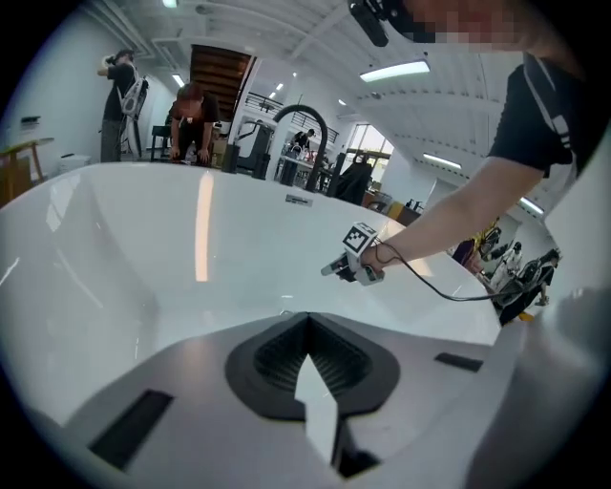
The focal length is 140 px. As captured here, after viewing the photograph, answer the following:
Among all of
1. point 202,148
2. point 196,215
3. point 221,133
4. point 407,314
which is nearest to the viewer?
point 196,215

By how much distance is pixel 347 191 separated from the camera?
1.548 metres

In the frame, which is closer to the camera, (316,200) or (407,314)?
(316,200)

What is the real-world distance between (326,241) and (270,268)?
26.4 cm

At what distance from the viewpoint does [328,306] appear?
677 millimetres

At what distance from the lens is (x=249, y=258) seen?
481 millimetres

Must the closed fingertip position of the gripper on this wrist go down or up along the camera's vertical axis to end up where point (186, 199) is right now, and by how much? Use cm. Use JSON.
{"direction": "up", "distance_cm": 17.5}

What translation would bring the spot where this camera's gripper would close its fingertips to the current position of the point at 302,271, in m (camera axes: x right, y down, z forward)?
(-0.028, 0.069, 0.506)

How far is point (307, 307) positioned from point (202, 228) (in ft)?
1.717

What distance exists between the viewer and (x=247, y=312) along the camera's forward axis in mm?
517

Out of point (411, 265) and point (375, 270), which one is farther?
point (411, 265)

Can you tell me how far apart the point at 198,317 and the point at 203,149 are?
157.6cm

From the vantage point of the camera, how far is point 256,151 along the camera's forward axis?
2.595m

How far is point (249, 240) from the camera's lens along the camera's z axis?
18.05 inches

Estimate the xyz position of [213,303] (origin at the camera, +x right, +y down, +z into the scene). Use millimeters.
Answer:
(-348, 224, 461)

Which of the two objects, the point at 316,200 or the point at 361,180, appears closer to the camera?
the point at 316,200

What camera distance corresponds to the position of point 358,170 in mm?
1548

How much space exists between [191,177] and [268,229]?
0.280 meters

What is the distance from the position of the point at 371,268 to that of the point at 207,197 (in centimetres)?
50.9

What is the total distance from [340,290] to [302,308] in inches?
9.53

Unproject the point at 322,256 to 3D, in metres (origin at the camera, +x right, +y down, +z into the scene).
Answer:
(0.069, 0.059, 0.642)

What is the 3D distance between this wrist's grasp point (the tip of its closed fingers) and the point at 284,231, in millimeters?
418

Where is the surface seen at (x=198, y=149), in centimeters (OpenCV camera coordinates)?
(-113.0, -97.7, 113.3)

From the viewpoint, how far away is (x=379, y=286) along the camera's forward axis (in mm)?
774

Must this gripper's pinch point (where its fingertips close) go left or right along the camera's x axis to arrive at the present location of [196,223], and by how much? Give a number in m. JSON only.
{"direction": "left", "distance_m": 0.331}

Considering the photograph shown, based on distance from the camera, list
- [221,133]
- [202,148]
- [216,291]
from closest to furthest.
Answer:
1. [216,291]
2. [202,148]
3. [221,133]

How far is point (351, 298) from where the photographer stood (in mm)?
749
